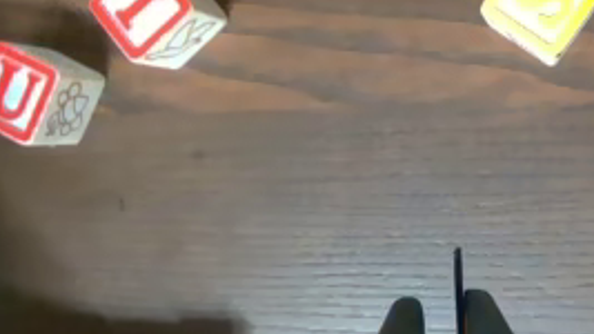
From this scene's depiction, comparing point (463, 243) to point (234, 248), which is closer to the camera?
point (463, 243)

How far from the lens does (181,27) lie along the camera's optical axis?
26.4 cm

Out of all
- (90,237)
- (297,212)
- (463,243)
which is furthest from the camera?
(90,237)

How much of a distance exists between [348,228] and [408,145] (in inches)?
1.50

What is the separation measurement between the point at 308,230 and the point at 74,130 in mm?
101

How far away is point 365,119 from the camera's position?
0.270 meters

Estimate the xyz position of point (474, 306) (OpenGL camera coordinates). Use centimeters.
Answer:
(2.2, -1.7, -9.0)

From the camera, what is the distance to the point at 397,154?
266 mm

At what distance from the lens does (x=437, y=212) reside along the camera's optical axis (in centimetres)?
26.2

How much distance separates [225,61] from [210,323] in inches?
3.97

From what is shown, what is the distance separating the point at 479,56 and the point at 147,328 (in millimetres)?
166

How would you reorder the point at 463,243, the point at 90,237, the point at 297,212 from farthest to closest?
the point at 90,237 > the point at 297,212 > the point at 463,243

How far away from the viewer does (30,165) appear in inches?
12.48

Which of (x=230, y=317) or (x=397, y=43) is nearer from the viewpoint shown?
(x=397, y=43)

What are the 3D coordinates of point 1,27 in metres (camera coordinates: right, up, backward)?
(-0.120, 0.059, -0.319)

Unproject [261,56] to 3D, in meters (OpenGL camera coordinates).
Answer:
(-0.013, 0.043, -0.282)

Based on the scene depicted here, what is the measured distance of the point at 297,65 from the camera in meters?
0.278

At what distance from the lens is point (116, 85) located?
30.3cm

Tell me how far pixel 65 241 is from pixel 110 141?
0.044m

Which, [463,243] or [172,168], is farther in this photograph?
[172,168]

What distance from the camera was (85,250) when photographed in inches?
12.20

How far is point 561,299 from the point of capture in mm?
249

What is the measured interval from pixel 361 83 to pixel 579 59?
0.081 meters
